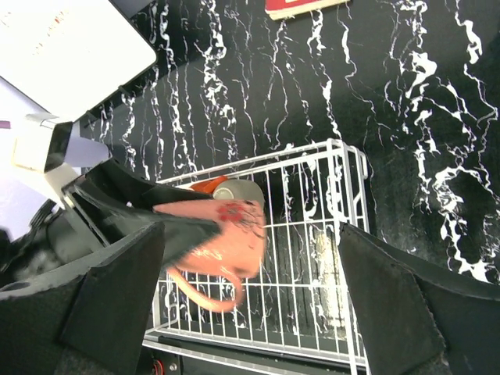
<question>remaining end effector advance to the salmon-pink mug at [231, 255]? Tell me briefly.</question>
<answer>5.2 cm ahead.</answer>
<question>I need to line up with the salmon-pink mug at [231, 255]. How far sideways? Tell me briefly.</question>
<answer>1.7 cm left, approximately.</answer>
